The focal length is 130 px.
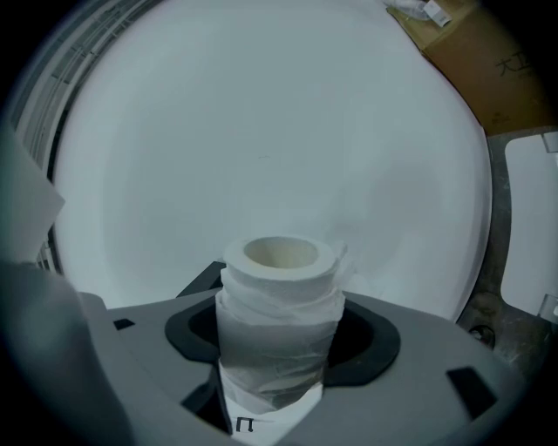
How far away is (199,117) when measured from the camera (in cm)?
14.2

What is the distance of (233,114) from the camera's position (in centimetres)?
14.2

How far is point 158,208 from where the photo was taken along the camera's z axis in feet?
0.534

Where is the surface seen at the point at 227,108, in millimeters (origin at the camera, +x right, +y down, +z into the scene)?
(-74, -158, 140)

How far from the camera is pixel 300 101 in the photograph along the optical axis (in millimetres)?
135

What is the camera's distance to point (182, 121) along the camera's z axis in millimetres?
143

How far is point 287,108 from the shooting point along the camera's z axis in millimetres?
138

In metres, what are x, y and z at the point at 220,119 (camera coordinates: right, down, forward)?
(-0.083, -0.141, 0.144)

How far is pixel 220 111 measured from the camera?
141 mm

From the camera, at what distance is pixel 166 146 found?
0.149 meters

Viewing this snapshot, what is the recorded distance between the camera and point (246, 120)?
5.64 inches
